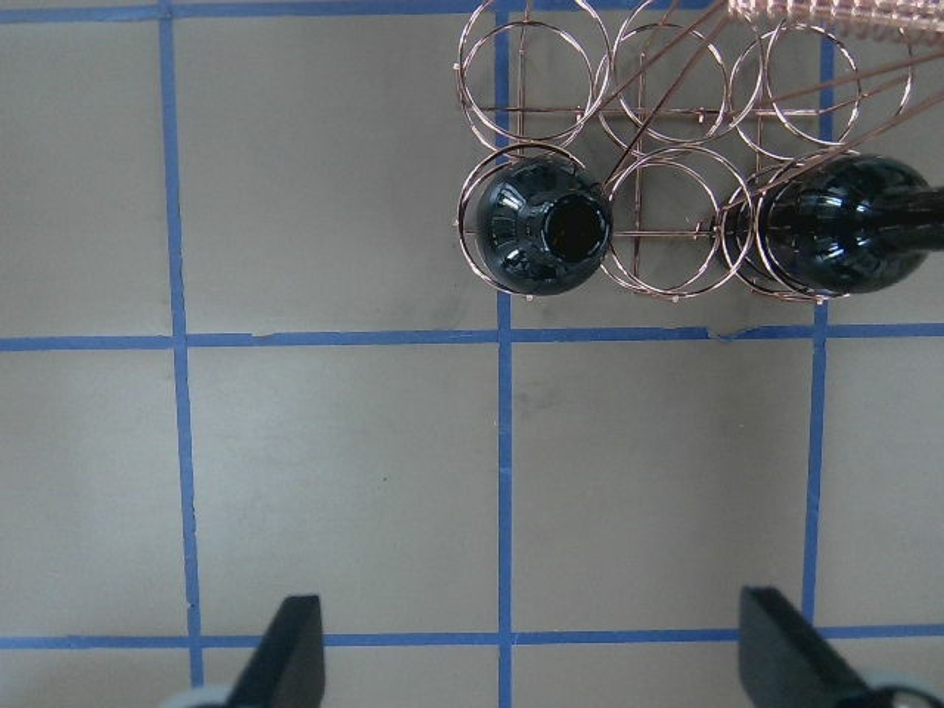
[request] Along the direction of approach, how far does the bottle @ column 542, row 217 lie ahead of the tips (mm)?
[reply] 103mm.
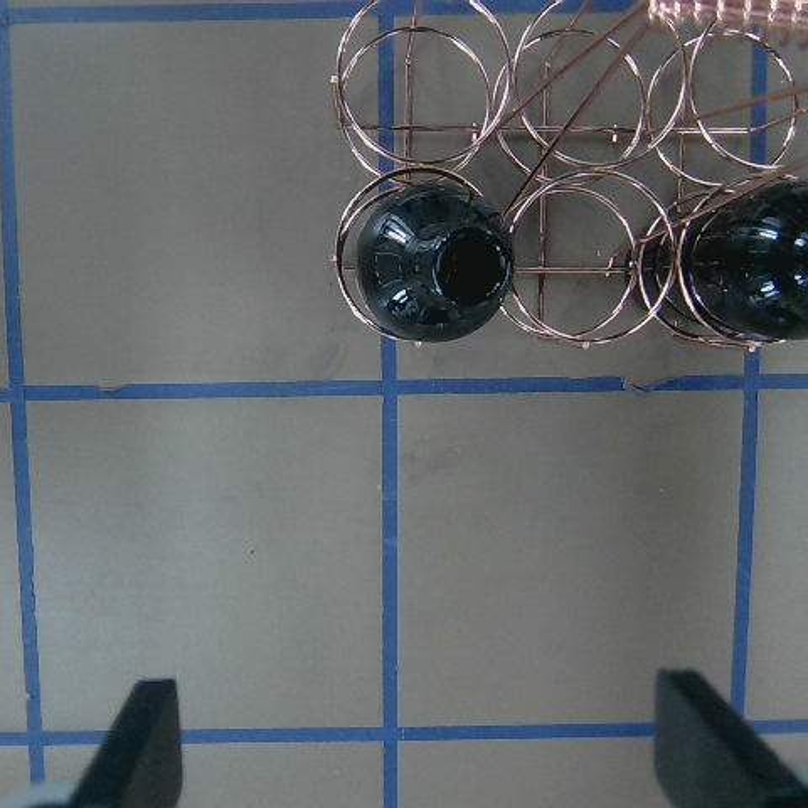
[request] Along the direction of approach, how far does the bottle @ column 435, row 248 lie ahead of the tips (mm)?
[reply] 99mm.
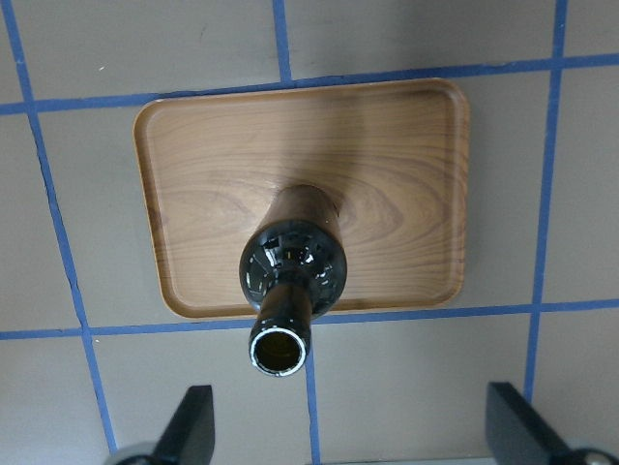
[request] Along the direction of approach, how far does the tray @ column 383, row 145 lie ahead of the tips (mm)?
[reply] 269mm.
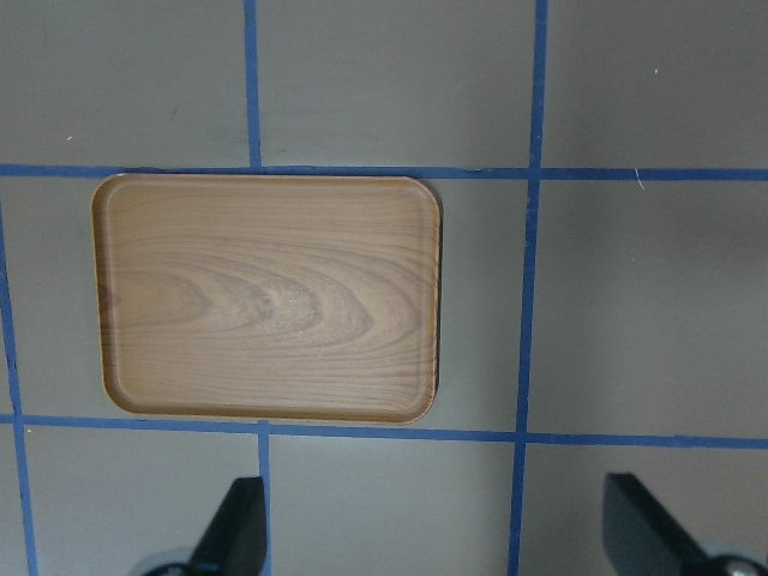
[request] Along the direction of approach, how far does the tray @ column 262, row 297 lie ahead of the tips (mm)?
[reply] 343mm.
